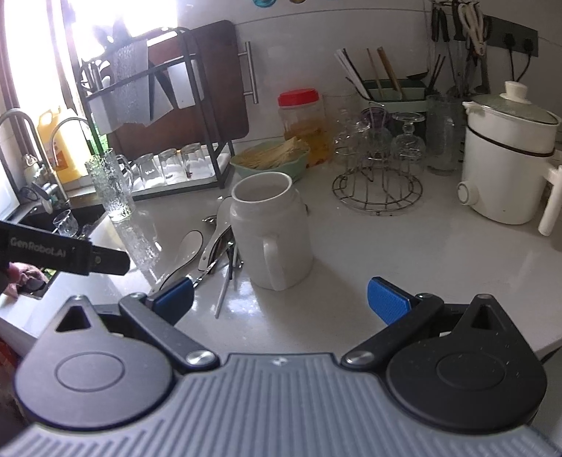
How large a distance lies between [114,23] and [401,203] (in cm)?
68.0

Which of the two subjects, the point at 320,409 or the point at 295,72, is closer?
the point at 320,409

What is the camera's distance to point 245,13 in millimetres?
475

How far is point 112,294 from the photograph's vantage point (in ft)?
1.183

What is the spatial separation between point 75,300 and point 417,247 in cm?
37.9

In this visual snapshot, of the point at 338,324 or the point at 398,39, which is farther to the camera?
the point at 398,39

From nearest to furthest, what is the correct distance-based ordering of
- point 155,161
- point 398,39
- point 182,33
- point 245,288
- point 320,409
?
point 320,409
point 245,288
point 182,33
point 398,39
point 155,161

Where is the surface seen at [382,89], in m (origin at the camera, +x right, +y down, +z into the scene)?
(0.227, -0.307, 0.510)

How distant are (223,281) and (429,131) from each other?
1.431 ft

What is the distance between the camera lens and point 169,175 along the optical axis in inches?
24.91

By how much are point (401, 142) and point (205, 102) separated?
0.419 metres

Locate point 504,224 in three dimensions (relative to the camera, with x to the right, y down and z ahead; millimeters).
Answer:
(369, 0, 332)

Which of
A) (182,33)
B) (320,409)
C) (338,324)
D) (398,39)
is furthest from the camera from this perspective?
(398,39)

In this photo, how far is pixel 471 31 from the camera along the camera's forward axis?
33.6 cm

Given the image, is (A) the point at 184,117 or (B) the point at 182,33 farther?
(A) the point at 184,117

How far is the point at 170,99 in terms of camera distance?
48.6 cm

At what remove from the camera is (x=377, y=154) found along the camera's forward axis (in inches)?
18.50

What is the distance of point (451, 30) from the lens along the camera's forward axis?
391 millimetres

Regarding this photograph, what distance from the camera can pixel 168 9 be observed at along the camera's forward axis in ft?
1.524

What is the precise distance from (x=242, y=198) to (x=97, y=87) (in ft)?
1.625

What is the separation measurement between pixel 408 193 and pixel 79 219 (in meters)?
0.912

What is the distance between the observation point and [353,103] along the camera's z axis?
502 mm

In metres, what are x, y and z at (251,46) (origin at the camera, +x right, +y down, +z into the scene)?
(-0.070, -0.427, 0.523)
